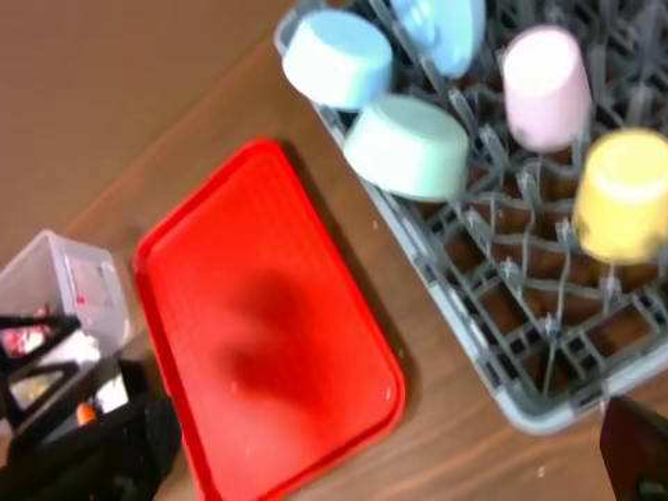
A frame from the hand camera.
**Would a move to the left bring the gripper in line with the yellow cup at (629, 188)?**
No

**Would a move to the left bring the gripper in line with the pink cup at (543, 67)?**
No

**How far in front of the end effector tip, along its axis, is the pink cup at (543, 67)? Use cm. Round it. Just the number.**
30

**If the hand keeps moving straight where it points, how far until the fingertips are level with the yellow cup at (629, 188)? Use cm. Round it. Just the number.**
23

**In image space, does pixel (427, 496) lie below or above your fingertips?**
Below

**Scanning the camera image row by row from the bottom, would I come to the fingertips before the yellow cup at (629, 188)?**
Yes

